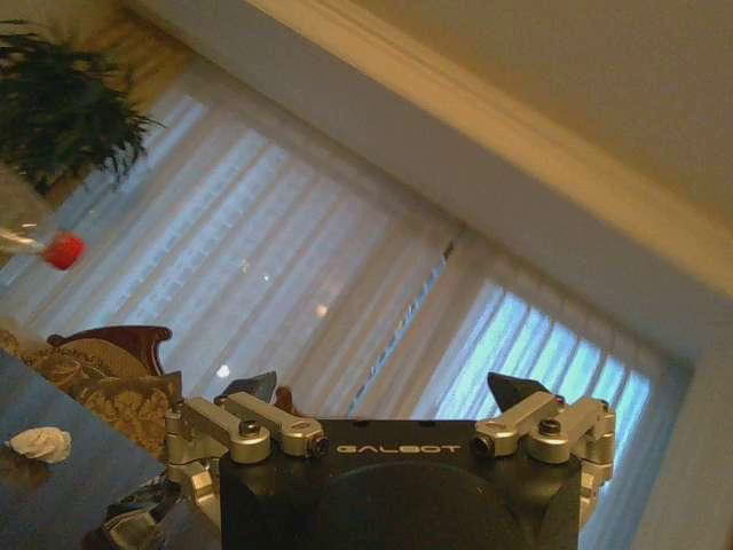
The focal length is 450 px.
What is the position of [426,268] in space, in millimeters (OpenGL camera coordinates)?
(392, 61, -2693)

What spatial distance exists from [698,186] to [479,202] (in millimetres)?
911

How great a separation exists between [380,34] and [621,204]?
128.7 cm

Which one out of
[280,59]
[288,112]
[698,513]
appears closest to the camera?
[698,513]

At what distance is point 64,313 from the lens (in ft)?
7.896

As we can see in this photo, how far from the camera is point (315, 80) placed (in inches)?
88.35

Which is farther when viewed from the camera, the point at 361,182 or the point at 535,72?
the point at 361,182

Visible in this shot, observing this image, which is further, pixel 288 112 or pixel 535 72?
pixel 288 112

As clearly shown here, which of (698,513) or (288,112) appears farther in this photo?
(288,112)

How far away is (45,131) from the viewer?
1.815m

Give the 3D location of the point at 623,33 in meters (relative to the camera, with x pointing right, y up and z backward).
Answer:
(0.861, 0.805, -1.455)

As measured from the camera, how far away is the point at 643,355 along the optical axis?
2687 millimetres

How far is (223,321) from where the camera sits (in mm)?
2490

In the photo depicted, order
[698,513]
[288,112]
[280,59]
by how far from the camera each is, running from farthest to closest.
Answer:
[288,112] > [280,59] > [698,513]

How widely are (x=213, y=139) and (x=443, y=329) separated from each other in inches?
72.10

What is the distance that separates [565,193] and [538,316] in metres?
1.023

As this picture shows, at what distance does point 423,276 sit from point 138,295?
64.00 inches

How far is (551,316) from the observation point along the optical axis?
2.709 meters

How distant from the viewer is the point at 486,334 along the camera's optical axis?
2.640m

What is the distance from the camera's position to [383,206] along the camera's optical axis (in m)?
2.769

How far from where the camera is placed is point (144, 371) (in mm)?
1761

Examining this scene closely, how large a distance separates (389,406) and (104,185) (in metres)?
2.083

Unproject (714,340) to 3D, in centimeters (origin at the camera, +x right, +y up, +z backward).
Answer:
(168.8, -29.7, -212.2)
